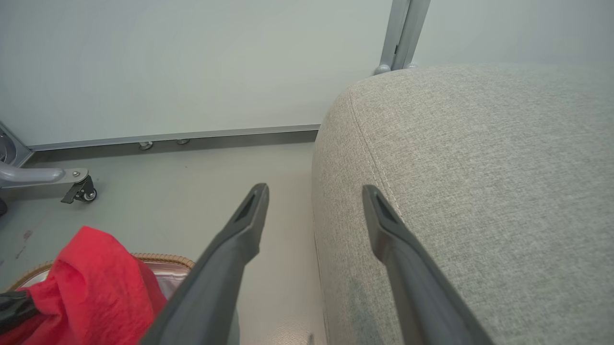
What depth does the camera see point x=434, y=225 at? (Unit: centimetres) 15.3 cm
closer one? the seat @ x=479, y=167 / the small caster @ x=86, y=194 the seat
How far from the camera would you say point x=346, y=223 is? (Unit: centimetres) 20.7 cm
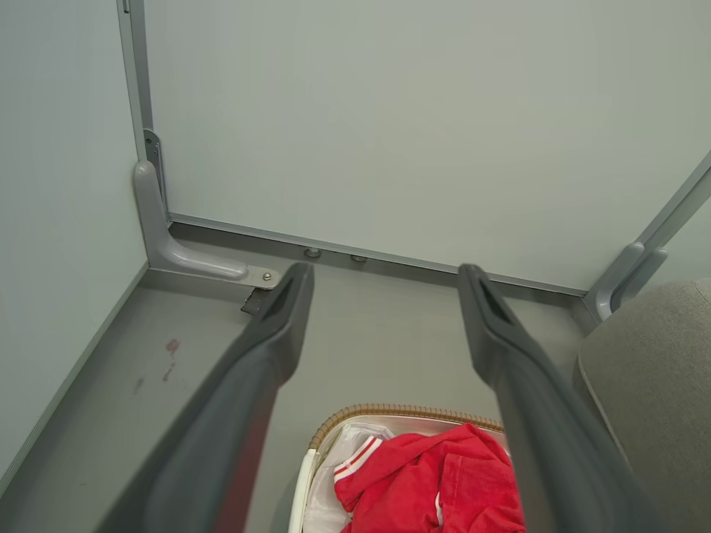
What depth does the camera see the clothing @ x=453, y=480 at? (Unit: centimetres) 38.6 cm
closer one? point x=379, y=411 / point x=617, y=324 point x=379, y=411
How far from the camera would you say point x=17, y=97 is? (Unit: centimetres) 28.1 cm
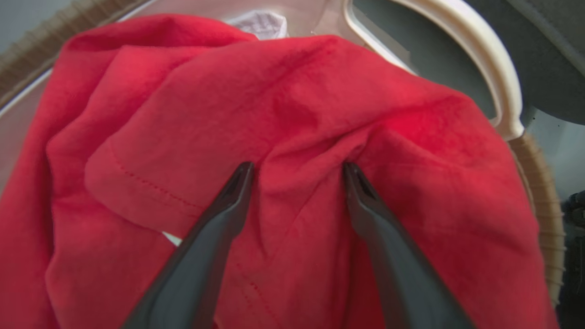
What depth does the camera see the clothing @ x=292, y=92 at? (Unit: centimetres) 9.3 cm
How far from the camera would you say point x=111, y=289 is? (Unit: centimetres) 8.8 cm
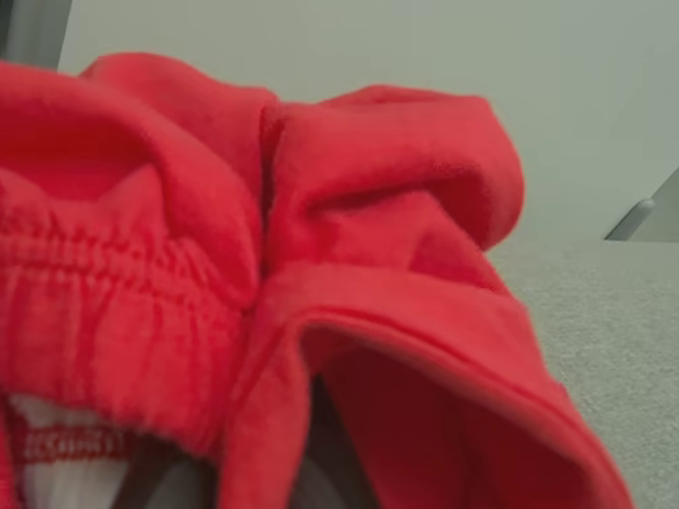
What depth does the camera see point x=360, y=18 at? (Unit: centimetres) 55.9 cm
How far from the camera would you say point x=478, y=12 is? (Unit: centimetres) 62.5 cm
